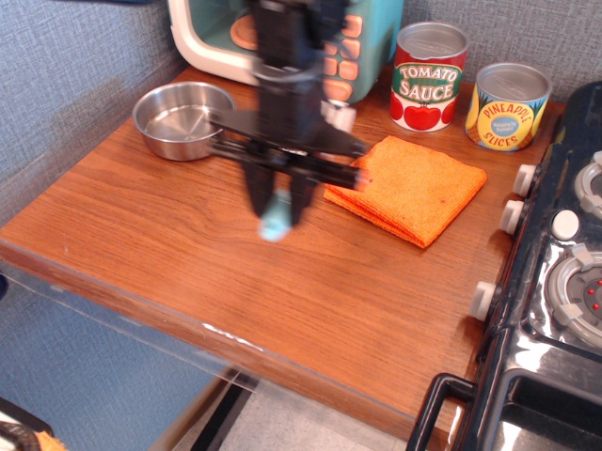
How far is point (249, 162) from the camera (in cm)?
35.2
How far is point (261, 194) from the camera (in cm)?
36.7
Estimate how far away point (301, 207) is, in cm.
36.2
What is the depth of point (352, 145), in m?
0.337
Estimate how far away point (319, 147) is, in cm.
33.4
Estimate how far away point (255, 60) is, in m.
0.315
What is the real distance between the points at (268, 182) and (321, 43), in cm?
10.9
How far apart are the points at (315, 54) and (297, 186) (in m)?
0.081
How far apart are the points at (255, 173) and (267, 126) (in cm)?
3.6
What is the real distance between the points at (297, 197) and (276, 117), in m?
0.055
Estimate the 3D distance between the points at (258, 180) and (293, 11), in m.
0.112
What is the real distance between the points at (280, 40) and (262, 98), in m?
0.038
